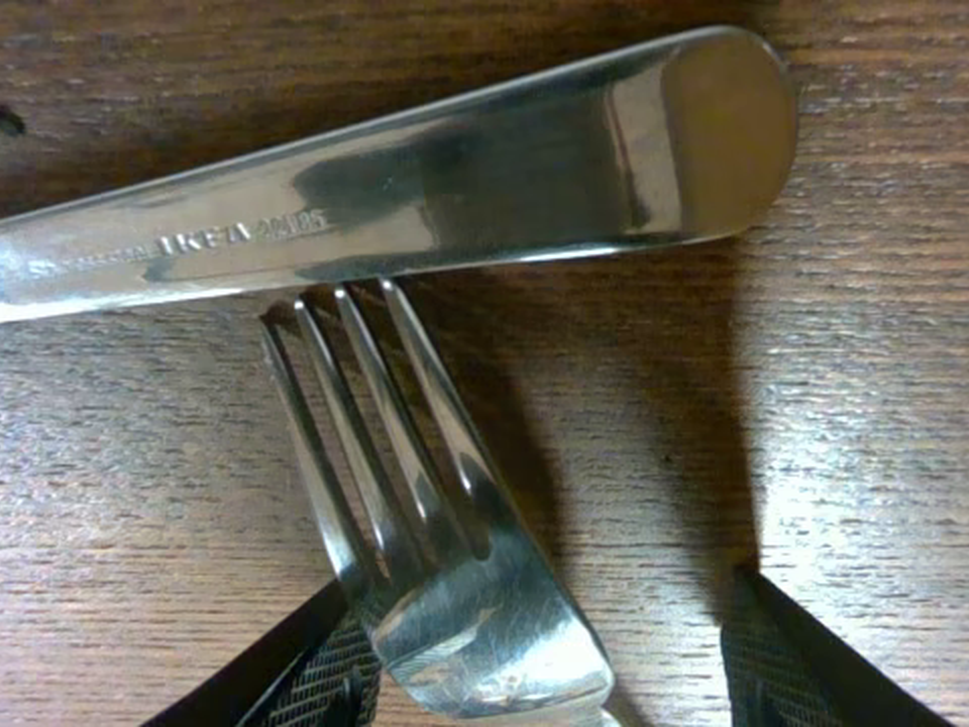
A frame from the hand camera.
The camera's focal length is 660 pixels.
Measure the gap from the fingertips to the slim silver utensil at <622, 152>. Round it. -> approx 6cm
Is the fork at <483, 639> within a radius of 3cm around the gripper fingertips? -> Yes
